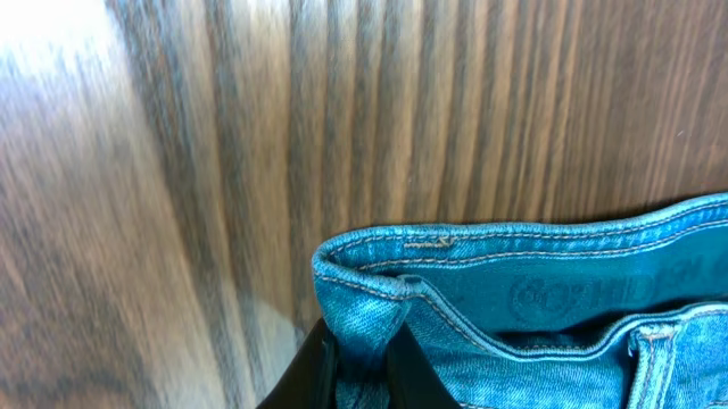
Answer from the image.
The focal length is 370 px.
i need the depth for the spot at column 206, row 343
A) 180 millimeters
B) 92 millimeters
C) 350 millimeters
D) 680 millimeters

B) 92 millimeters

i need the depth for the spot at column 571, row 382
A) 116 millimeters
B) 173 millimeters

A) 116 millimeters

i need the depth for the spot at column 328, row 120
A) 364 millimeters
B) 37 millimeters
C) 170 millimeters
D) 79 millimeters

D) 79 millimeters

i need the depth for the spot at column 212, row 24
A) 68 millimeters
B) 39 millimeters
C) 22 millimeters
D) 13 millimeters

A) 68 millimeters

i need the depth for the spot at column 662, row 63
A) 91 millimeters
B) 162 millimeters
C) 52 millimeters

A) 91 millimeters

